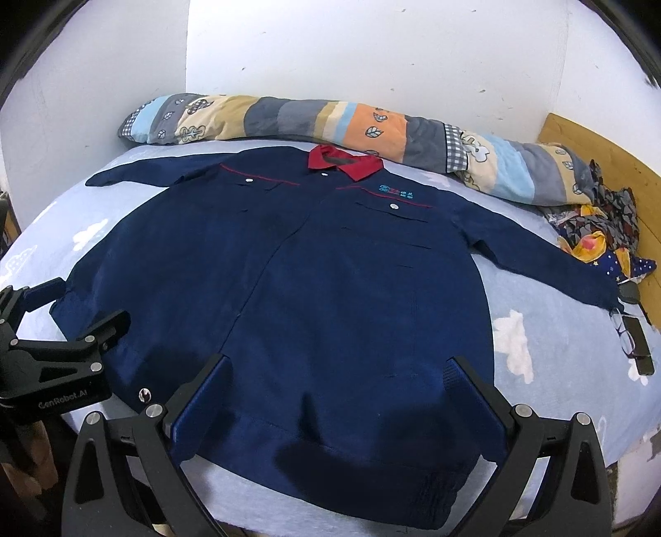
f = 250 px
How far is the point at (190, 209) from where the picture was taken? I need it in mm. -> 335 millimeters, roughly.
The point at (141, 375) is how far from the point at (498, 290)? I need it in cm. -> The distance is about 42.4 centimeters.
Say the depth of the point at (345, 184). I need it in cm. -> The depth is 42.6 centimeters.
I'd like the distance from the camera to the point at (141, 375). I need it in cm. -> Estimated at 16.4 centimeters.
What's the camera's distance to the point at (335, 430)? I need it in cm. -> 16.5 centimeters.
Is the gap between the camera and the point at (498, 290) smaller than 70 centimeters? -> Yes.
